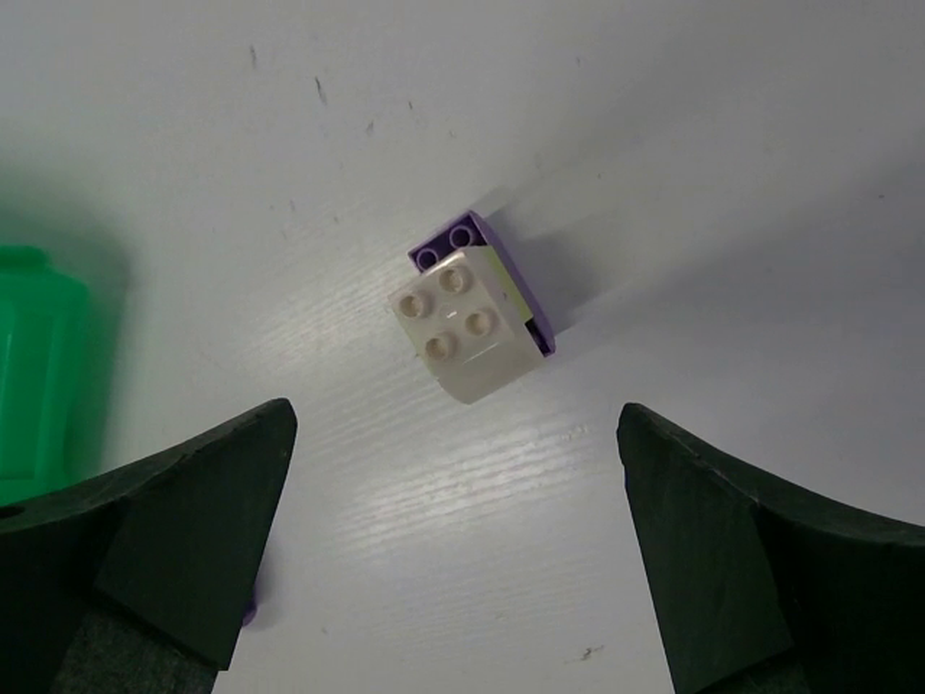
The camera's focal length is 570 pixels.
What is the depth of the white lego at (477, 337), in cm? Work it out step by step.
True span: about 4.5 cm
Edges: (435, 266), (504, 384)
Span in pixels = sqrt((504 - 435)^2 + (384 - 266)^2) = 137 px
Distance = focal length * true span / span in pixels = 570 * 4.5 / 137 = 18.7 cm
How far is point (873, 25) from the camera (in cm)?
18.7
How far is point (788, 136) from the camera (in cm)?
20.0
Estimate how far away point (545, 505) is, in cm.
25.1
